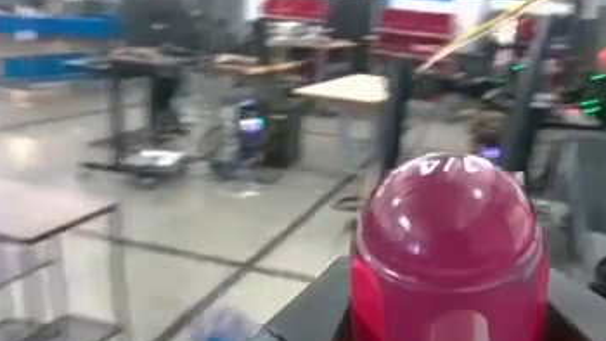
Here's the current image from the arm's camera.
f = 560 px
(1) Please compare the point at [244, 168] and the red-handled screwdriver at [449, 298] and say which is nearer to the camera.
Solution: red-handled screwdriver at [449, 298]
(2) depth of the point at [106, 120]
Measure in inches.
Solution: 234.0
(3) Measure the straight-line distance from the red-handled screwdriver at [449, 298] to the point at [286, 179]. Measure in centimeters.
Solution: 477.5
